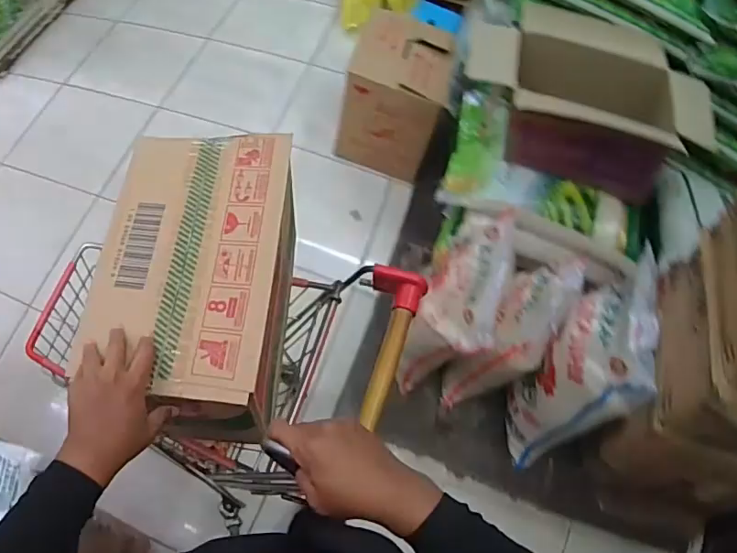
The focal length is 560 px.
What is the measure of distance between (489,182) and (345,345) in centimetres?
56.5

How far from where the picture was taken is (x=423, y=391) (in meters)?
1.437

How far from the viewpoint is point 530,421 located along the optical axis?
1381 mm

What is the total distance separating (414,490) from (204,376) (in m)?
0.243

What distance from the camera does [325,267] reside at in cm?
161.6

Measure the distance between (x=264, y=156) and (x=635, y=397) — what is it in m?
0.881

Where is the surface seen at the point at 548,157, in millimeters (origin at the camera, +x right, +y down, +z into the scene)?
(444, -276, 1284)

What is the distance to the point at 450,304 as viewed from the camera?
1.230 m

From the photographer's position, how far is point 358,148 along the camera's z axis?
175.7 centimetres

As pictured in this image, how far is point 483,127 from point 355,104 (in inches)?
16.97

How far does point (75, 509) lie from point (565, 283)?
1132 mm

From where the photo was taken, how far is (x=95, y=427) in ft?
1.387

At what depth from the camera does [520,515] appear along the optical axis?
4.612 ft

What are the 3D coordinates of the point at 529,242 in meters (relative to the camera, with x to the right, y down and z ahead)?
(0.381, -0.077, 1.274)

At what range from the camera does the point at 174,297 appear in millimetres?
565

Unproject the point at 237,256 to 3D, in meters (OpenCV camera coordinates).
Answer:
(-0.141, -0.022, 0.596)

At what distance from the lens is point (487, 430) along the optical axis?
1.459 meters
